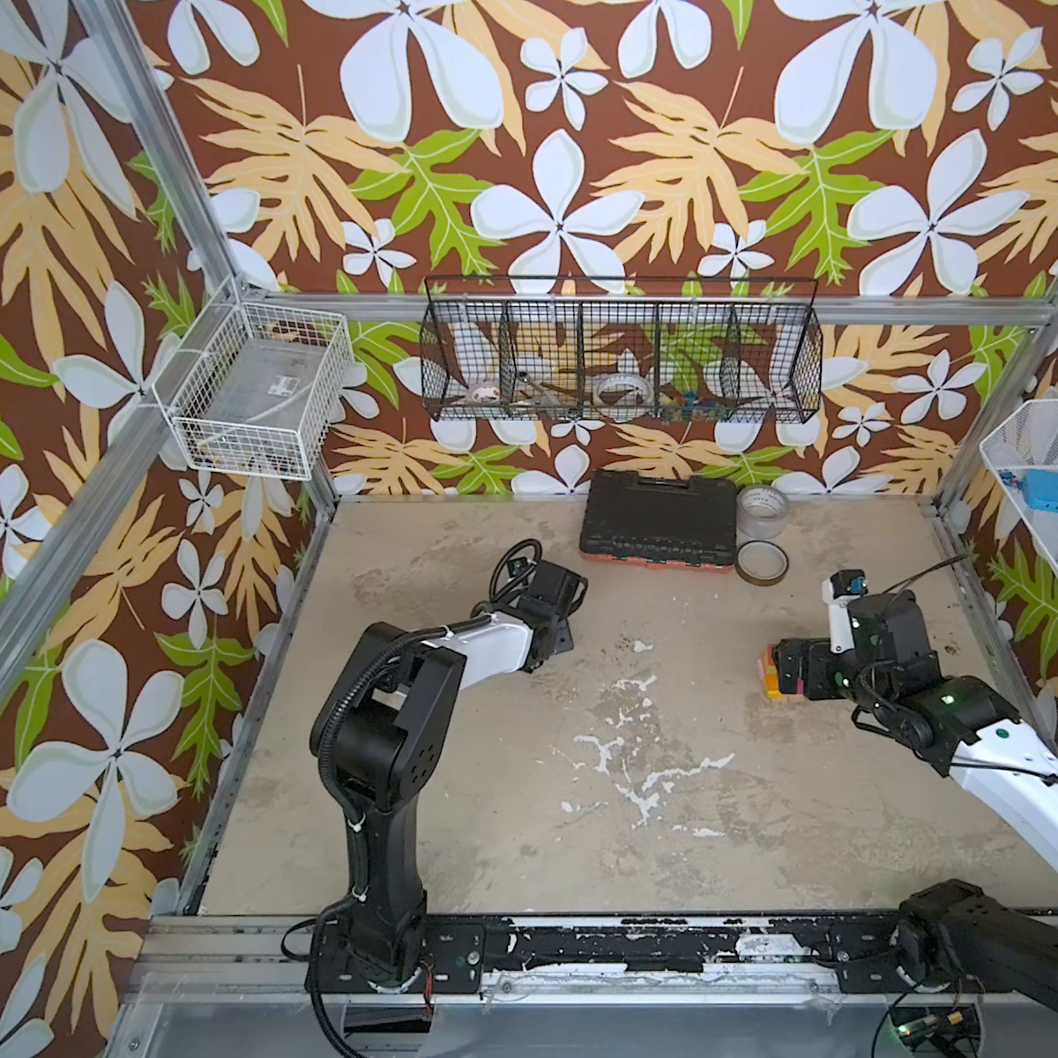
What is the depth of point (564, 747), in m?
0.921
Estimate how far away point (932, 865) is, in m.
0.824
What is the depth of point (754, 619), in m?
1.066
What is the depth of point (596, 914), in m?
0.795
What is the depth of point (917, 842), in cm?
84.3
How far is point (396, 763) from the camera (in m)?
0.514
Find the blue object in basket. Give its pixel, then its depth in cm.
(1042, 489), 87.5 cm
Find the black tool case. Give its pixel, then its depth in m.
(690, 524), 1.137 m
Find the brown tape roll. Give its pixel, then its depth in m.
(757, 562), 1.123 m
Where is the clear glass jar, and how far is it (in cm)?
(761, 511), 120.7 cm
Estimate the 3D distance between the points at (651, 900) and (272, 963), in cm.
45.6
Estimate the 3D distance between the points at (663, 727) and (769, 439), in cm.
55.3
